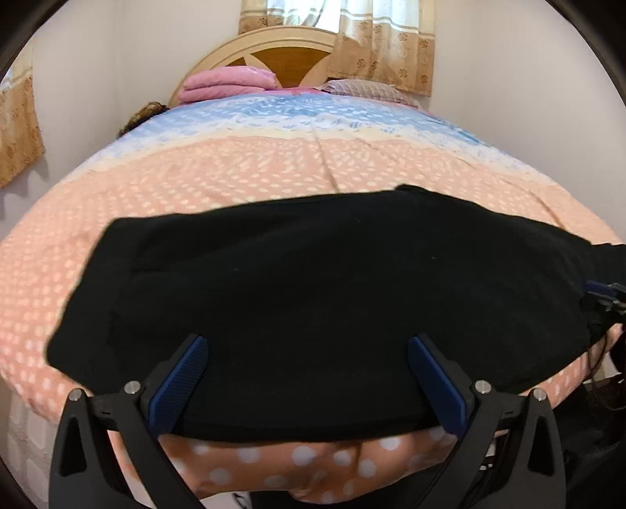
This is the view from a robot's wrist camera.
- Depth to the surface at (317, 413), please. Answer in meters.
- ~0.083 meters.
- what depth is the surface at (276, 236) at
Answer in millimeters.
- ~133 millimeters.
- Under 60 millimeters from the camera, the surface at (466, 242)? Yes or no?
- No.
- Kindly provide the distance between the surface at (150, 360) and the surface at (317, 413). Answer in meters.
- ~0.081 meters.
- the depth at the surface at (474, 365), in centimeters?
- ~8.9 centimeters.
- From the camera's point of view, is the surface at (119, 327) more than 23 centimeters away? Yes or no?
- No.
